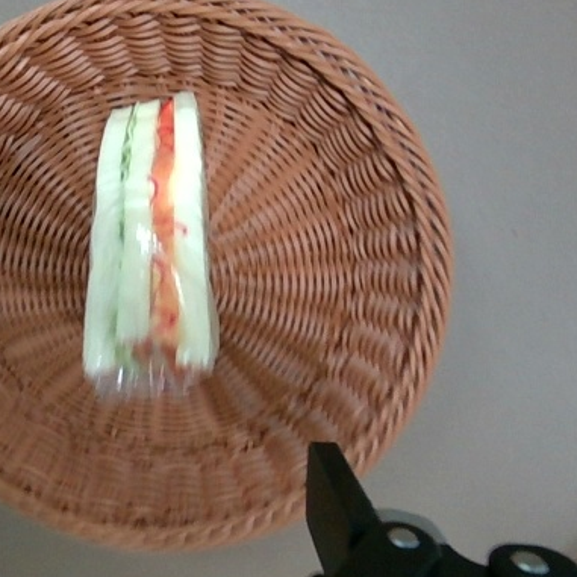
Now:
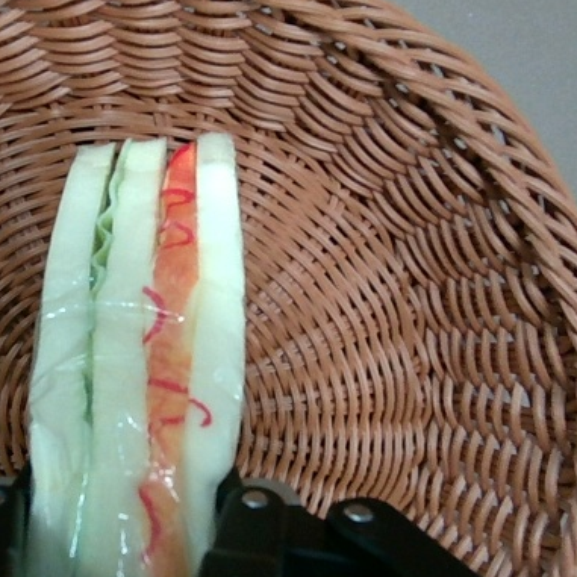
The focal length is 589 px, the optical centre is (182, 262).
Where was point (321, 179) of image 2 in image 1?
[264, 113]
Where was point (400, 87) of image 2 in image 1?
[289, 53]
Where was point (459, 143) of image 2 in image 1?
[328, 82]
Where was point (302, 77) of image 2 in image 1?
[236, 53]
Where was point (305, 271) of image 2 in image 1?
[258, 172]
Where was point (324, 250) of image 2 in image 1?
[269, 157]
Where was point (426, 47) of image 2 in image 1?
[300, 28]
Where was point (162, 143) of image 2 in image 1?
[158, 101]
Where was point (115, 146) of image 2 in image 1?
[132, 107]
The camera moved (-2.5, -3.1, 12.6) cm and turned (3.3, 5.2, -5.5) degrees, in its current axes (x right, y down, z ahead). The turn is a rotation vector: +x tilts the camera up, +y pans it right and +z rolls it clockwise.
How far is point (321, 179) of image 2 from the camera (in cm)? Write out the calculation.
Same point in image 1: (264, 113)
Lens distortion: small
Without the rotation = (264, 113) rotated by (-3.3, -5.2, 5.5) degrees = (221, 156)
Parallax in x = 221 − 321 = -100 px
Pixels from centre = 221 − 182 = 39 px
Depth = (focal length × move right − pixels from centre × move ahead) ÷ parallax = (589 × (-2.5) − 39 × 12.6) ÷ (-100) = (-1472.5 − 491.4) ÷ (-100) = -1963.9 ÷ (-100) = 19.6 cm
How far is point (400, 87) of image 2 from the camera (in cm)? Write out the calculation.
Same point in image 1: (289, 53)
Lens distortion: small
Without the rotation = (289, 53) rotated by (-3.3, -5.2, 5.5) degrees = (250, 101)
Parallax in x = 250 − 400 = -150 px
Pixels from centre = 250 − 182 = 68 px
Depth = (focal length × move right − pixels from centre × move ahead) ÷ parallax = (589 × (-2.5) − 68 × 12.6) ÷ (-150) = (-1472.5 − 856.8) ÷ (-150) = -2329.3 ÷ (-150) = 15.5 cm
